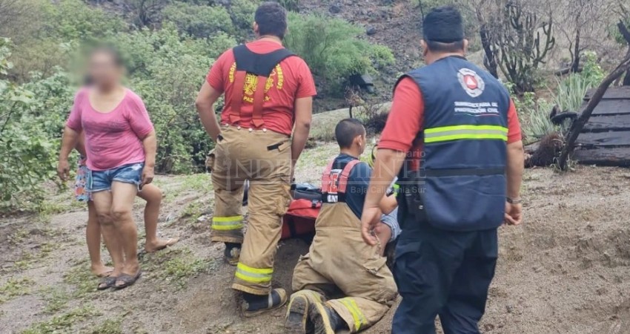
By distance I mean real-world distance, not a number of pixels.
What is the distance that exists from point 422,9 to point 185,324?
29.9m

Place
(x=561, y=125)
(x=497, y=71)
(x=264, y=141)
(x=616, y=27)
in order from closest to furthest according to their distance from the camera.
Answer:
1. (x=264, y=141)
2. (x=561, y=125)
3. (x=616, y=27)
4. (x=497, y=71)

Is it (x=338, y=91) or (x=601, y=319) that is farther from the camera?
(x=338, y=91)

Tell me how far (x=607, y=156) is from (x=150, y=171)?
4128 mm

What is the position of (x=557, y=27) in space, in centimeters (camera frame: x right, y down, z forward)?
(434, -250, 1116)

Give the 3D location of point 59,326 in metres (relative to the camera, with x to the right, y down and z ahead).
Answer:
(-1.84, 1.15, 4.50)

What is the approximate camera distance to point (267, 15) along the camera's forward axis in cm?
430

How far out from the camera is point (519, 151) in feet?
10.6

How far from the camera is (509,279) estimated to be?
13.7ft

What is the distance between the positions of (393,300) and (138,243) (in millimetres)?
2812

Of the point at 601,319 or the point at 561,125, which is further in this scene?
the point at 561,125

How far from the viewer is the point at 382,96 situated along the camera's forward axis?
78.3ft

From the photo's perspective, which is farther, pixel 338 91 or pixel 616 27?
pixel 338 91

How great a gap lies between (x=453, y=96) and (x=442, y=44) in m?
0.32

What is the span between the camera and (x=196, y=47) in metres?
20.4

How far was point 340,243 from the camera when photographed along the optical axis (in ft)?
13.3

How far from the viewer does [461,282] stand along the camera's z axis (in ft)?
10.2

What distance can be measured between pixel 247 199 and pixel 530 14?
9.02 meters

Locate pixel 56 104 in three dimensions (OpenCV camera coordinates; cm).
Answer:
(-463, -112, 1120)

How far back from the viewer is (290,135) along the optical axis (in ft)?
14.4

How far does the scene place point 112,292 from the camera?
4.94 m

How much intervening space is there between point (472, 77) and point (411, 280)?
1.03 meters

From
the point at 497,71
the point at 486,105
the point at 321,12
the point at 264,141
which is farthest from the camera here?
the point at 321,12
